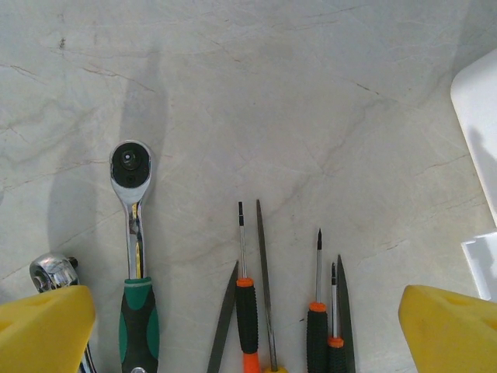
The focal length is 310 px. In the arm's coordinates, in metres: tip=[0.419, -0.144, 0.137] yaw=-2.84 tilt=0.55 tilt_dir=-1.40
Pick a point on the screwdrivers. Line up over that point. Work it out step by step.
Screwdrivers: pixel (246, 311)
Spot straight below the gripper: (232, 255)
Error right in the picture ≈ 0.008 m
Error up in the picture ≈ -0.034 m
Picture right, in the arm's axes = (cos(yaw), sin(yaw)) = (cos(-2.84), sin(-2.84)) = (-0.955, -0.297)
Picture up, in the arm's axes = (-sin(yaw), cos(yaw)) = (0.297, -0.955)
Move = error right * picture right + error up * picture up = 0.008 * (-0.955, -0.297) + (-0.034) * (0.297, -0.955) = (-0.018, 0.030) m
Goal = tip + move = (0.419, -0.144) + (-0.018, 0.030) = (0.401, -0.114) m
Length of the move = sqrt((-0.018)^2 + 0.030^2) = 0.035 m
Lined up before the move (within 0.02 m)? 0.035 >= 0.02, so no
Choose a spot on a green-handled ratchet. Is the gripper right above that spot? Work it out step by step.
Green-handled ratchet: pixel (133, 233)
Spot straight below the gripper: (232, 255)
Error right in the picture ≈ -0.064 m
Error up in the picture ≈ 0.016 m
Picture right, in the arm's axes = (cos(yaw), sin(yaw)) = (cos(-2.84), sin(-2.84)) = (-0.955, -0.297)
Picture up, in the arm's axes = (-sin(yaw), cos(yaw)) = (0.297, -0.955)
Move = error right * picture right + error up * picture up = -0.064 * (-0.955, -0.297) + 0.016 * (0.297, -0.955) = (0.066, 0.004) m
Goal = tip + move = (0.419, -0.144) + (0.066, 0.004) = (0.485, -0.140) m
Length of the move = sqrt(0.066^2 + 0.004^2) = 0.066 m
Lined up (within 0.02 m)? 0.066 >= 0.02, so no
